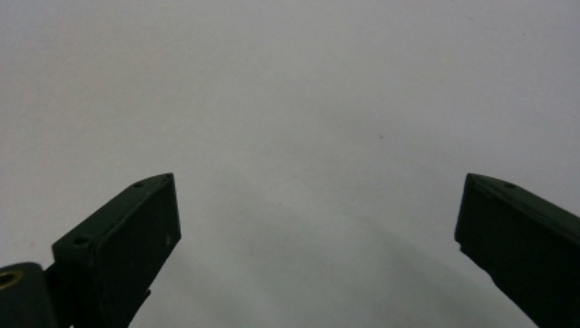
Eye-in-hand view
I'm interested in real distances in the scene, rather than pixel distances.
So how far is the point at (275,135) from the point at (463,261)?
0.101m
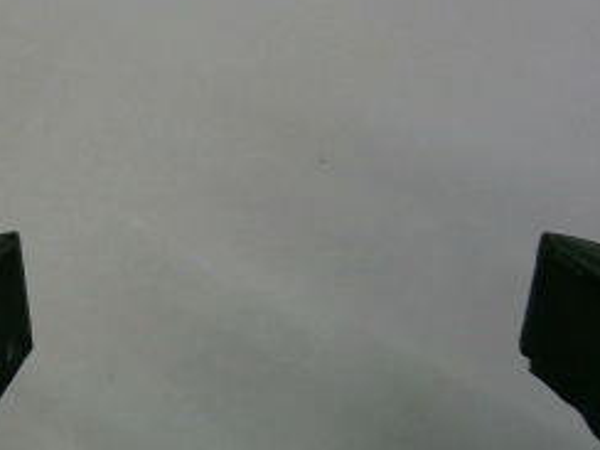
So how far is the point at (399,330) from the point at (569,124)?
0.095m
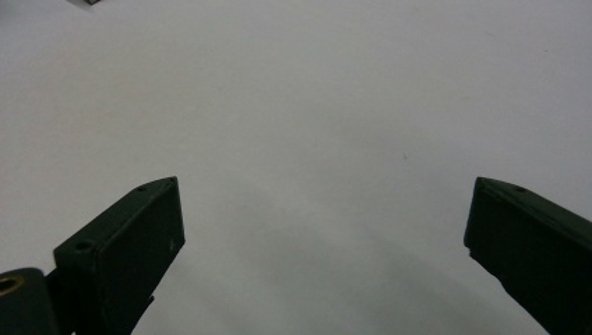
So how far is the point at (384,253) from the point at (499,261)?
0.052m
